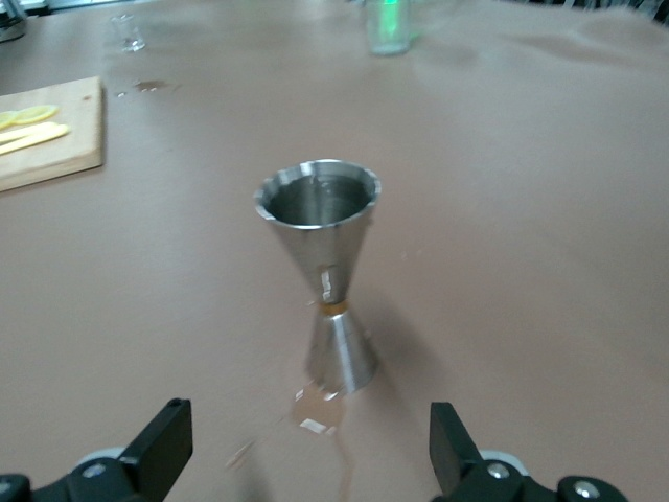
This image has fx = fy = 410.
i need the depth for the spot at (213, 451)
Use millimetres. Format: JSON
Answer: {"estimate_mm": 196}
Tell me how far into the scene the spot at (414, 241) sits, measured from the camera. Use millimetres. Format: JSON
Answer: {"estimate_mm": 305}
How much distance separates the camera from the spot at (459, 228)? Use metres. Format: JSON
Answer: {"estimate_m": 0.312}
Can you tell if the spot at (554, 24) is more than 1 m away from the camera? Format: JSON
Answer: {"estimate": false}
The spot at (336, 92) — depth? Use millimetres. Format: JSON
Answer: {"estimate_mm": 569}
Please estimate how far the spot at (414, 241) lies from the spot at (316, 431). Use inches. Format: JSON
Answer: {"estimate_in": 6.3}
